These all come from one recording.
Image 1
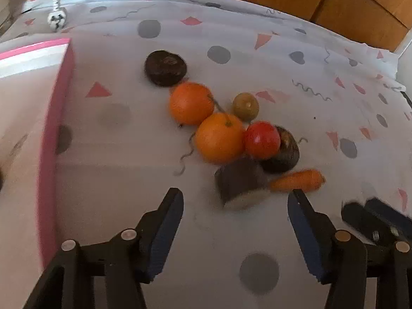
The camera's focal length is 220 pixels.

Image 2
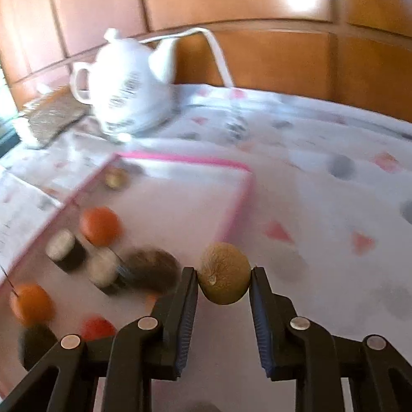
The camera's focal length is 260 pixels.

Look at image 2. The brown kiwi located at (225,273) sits 0.11 m from the camera.
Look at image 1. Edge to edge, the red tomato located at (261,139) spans 0.03 m.
